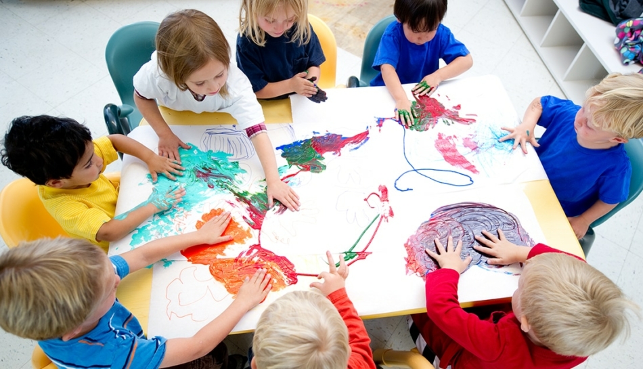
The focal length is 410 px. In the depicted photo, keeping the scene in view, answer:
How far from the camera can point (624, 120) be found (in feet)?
4.04

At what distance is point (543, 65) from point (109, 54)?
108 inches

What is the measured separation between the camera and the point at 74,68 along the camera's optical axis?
8.61 ft

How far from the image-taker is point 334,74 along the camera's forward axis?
1.90 meters

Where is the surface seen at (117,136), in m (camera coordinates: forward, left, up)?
(1.36, 0.68, 0.16)

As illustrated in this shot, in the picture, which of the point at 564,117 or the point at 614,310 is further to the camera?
the point at 564,117

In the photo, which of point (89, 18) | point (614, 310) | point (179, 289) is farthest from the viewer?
point (89, 18)

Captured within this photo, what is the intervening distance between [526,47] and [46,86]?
129 inches

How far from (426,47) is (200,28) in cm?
98

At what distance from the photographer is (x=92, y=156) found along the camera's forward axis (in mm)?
1241

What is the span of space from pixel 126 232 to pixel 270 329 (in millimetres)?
597

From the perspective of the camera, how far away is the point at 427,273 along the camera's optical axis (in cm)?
118

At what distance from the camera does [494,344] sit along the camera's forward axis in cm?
110

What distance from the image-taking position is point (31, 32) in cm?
277

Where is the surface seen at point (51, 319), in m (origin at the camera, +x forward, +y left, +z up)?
(0.85, 0.56, -0.28)

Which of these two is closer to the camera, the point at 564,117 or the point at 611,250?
the point at 564,117

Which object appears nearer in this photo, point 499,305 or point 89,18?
point 499,305

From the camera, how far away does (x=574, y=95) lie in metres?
2.69

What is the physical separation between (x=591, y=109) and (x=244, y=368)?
1.52 m

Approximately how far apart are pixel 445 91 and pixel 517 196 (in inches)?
20.7

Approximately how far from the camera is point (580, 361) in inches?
44.4

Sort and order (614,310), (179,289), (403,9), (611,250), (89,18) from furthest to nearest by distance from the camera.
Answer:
(89,18) > (611,250) > (403,9) > (179,289) > (614,310)

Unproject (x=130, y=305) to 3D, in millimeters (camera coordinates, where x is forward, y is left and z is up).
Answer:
(1101, 516, -327)
